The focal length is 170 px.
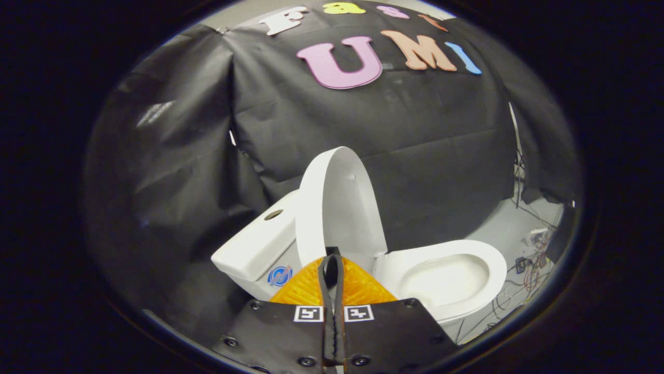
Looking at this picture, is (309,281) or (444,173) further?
(444,173)

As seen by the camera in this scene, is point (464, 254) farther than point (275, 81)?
No

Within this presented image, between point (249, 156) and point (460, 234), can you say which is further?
point (460, 234)

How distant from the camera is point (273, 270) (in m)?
0.214

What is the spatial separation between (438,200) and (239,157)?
0.846 metres

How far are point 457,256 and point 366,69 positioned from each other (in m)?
0.788

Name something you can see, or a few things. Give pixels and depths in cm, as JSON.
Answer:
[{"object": "black cloth wall", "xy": [415, 156], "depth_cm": 59.9}]

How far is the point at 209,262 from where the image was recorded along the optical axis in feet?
0.900

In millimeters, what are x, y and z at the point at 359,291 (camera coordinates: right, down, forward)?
(14, 68, 86)

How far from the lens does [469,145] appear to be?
1.838 feet

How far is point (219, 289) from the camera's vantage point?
10.29 inches

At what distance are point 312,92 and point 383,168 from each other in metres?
0.431

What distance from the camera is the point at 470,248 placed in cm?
34.9

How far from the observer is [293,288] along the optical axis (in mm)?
87

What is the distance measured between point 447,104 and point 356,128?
1.395 ft

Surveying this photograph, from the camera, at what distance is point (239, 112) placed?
0.529 m

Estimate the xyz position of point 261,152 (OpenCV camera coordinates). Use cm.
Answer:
(-29.4, -18.2, 59.9)

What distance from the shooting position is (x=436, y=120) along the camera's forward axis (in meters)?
0.533
